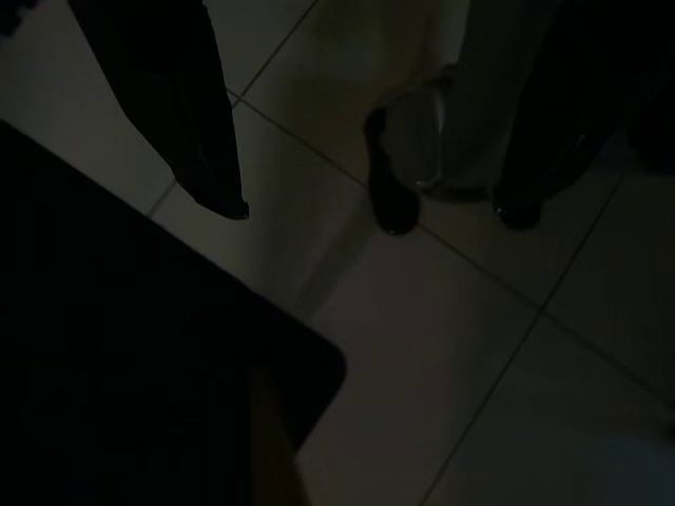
range to the spot at <439, 466>: 609 mm.
the spot at <493, 275> depth estimate: 647 mm.
the spot at <222, 245> → the spot at <439, 466> length: 451 mm.
the spot at <383, 236> camera distance: 630 mm.
the spot at <470, 390> observed depth: 625 mm.
the spot at <134, 206> distance from lens: 597 mm.
estimated depth of the spot at <222, 245>: 608 mm.
